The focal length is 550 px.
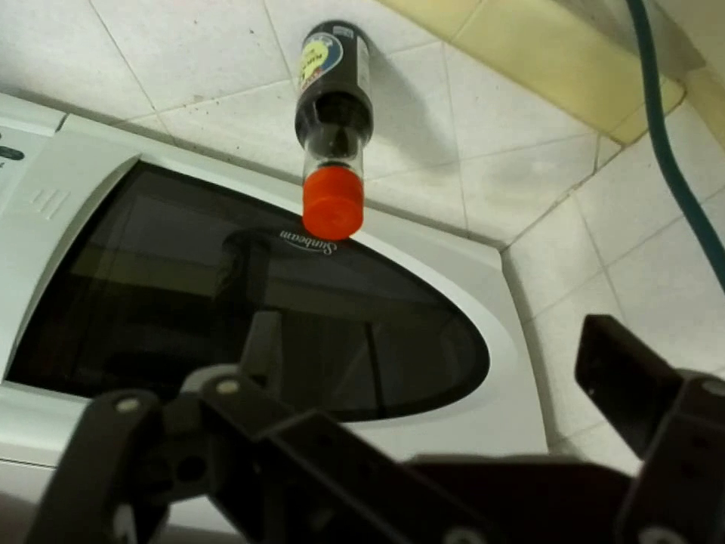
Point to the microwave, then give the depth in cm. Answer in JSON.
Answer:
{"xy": [24, 196], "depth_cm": 30.3}

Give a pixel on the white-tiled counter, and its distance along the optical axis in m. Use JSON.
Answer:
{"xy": [214, 60], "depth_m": 0.390}

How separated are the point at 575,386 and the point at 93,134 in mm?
407

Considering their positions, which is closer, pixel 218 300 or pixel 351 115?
pixel 351 115

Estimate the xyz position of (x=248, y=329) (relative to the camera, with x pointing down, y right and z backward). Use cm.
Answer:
(3.8, -7.7, -36.7)

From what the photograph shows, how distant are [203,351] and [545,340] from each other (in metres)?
0.290

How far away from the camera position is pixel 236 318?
1.206 feet

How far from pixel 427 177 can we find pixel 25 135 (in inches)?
12.20

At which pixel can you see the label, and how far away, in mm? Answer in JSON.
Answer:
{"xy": [320, 60], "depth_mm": 340}

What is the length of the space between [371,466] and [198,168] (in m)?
0.368

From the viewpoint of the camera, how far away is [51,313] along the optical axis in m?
0.303

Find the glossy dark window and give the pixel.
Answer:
(159, 302)

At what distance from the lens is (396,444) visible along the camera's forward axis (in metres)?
0.356

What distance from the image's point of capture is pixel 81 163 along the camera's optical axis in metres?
0.352

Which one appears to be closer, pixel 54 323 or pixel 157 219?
pixel 54 323

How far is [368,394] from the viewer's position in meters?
0.379

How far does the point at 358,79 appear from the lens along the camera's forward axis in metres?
0.332

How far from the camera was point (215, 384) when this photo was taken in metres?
0.113

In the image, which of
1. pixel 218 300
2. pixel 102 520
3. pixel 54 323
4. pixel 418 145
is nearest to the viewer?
pixel 102 520

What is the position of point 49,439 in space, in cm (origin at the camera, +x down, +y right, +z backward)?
(8.3, -15.5, -26.4)

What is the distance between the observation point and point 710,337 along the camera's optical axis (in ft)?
1.192
